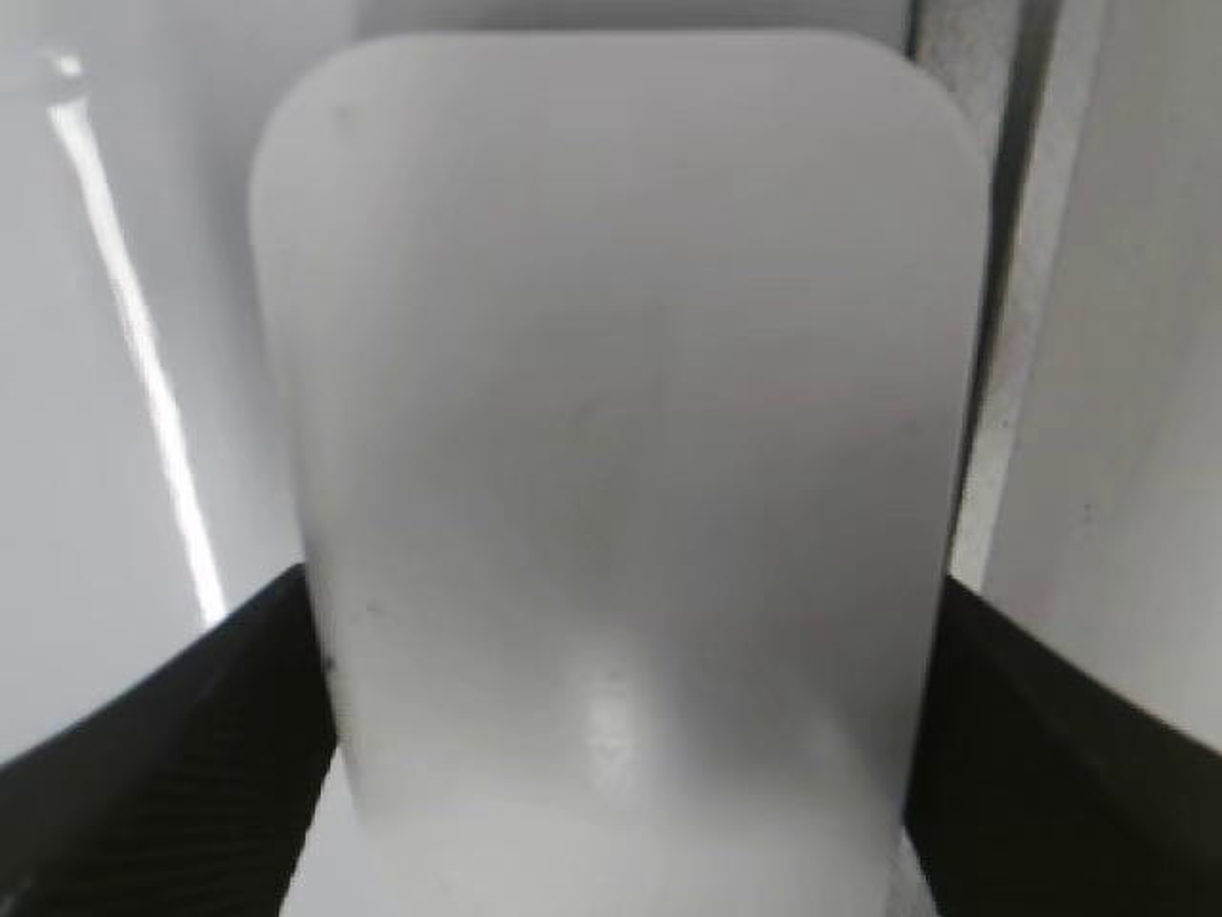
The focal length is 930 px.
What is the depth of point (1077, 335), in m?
0.12
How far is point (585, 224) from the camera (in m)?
0.08
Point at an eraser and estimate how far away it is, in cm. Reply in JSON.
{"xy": [611, 478], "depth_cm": 9.2}
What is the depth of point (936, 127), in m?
0.08
